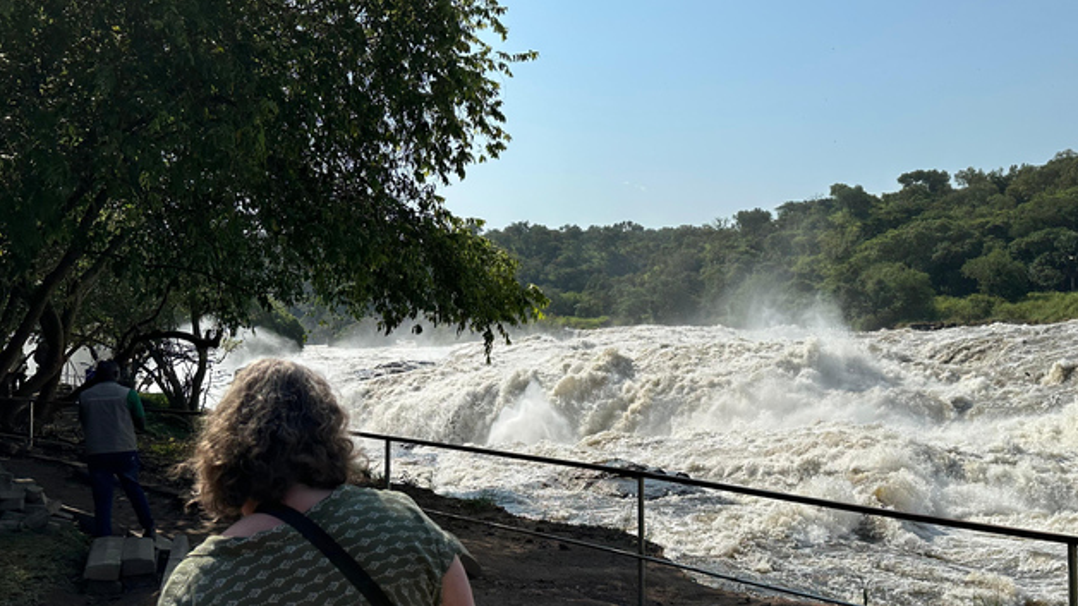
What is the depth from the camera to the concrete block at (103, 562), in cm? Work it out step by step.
Edges: (103, 536), (103, 582)
True span across the line of sight ~ 30.6 cm
Span in pixels = 582 - 536 = 46 px
Focal length ~ 920 px
Distance = focal length * true span / span in pixels = 920 * 30.6 / 46 = 612.0 cm
